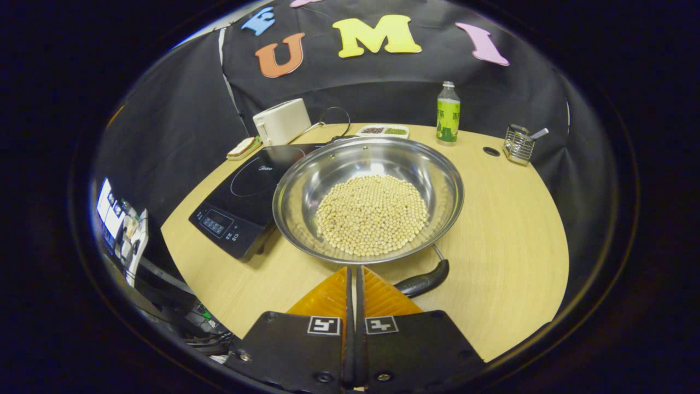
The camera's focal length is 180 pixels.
Between the point at (367,259) and the white toaster at (281,121), which is further from where the shot was taken? Tell me briefly. the white toaster at (281,121)
Depth check: which is nearer the camera, the sandwich plate at (243,147) or the green bottle at (448,115)? Tell me briefly. The green bottle is closer.
Between the point at (417,239) and the black induction cooktop at (249,193), what's closest to the camera? Tell me briefly. The nearer one is the point at (417,239).
